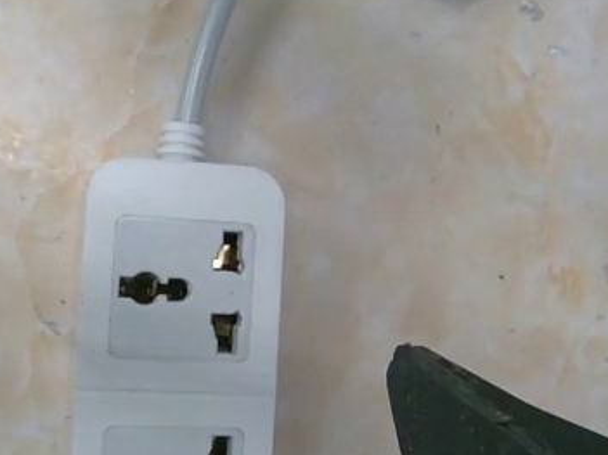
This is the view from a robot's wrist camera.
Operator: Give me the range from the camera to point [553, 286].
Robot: Around 0.241 meters.
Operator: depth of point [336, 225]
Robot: Around 0.220 meters.
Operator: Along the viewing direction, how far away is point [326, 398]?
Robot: Around 0.217 meters.
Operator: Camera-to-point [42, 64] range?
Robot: Around 0.196 meters.
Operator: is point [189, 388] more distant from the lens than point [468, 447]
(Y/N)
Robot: Y.
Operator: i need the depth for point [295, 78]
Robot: Around 0.218 meters.
